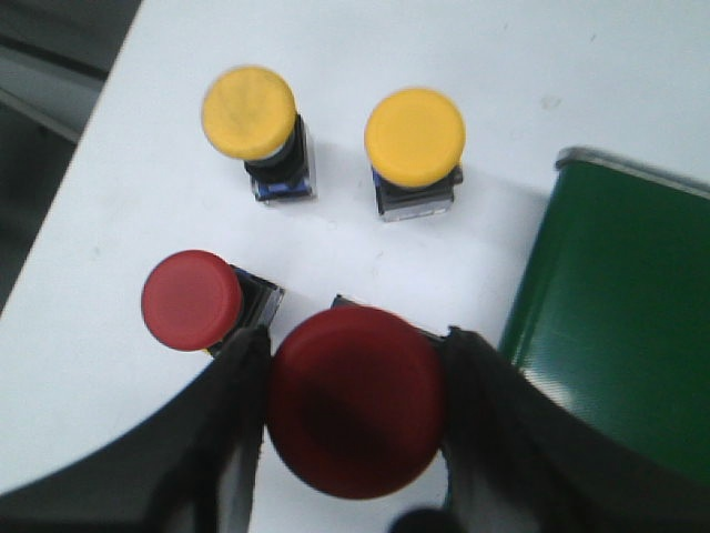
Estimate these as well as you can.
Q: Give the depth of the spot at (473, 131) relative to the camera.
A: 28.4cm.
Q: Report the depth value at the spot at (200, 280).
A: 20.6cm.
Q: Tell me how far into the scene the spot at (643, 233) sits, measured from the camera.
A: 19.9cm.
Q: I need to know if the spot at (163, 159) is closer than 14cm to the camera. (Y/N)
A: N.
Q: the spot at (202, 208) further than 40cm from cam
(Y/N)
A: N.
